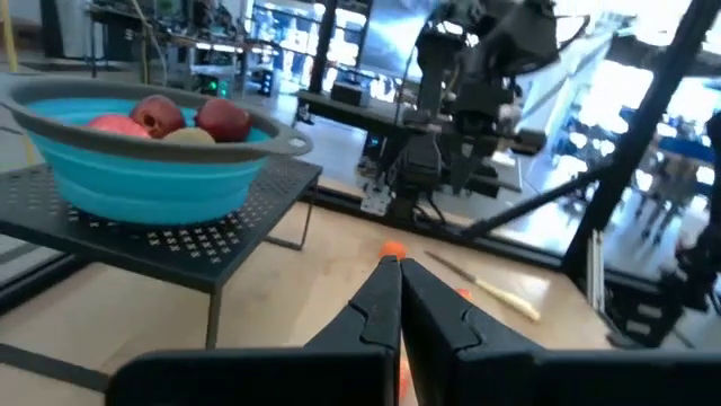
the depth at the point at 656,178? Roughly 413.7 cm
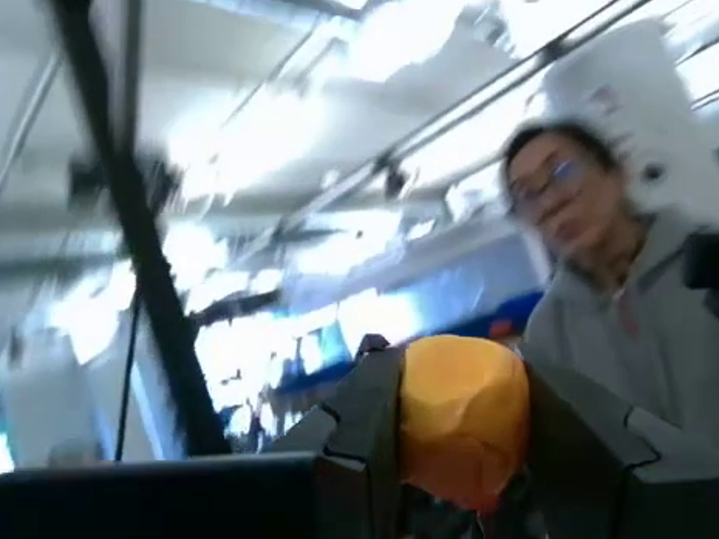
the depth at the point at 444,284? Roughly 430.4 cm
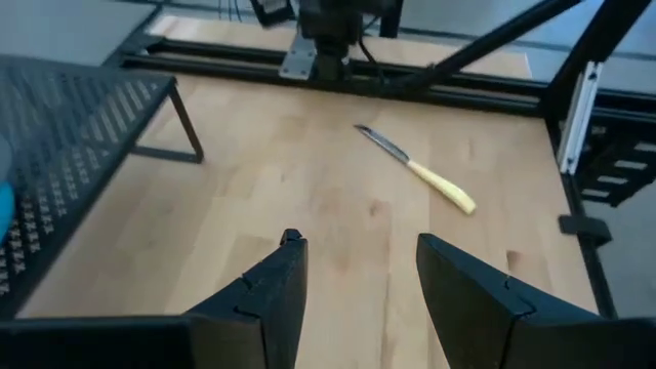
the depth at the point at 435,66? Roughly 50.0 cm
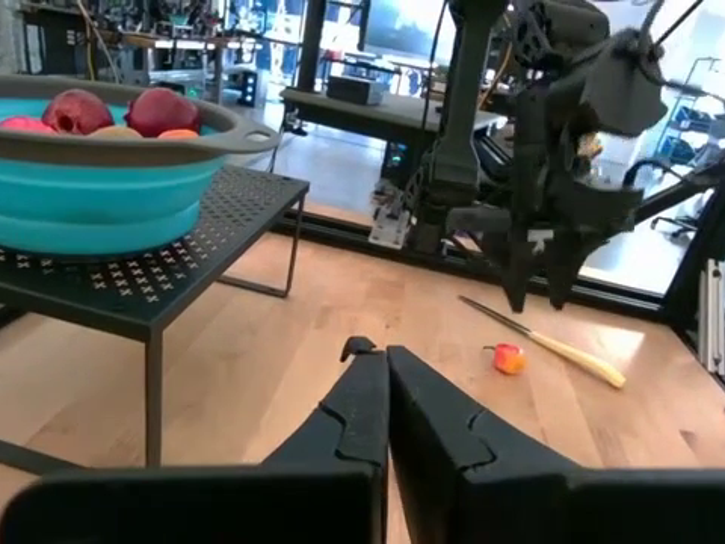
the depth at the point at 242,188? Roughly 46.1 cm
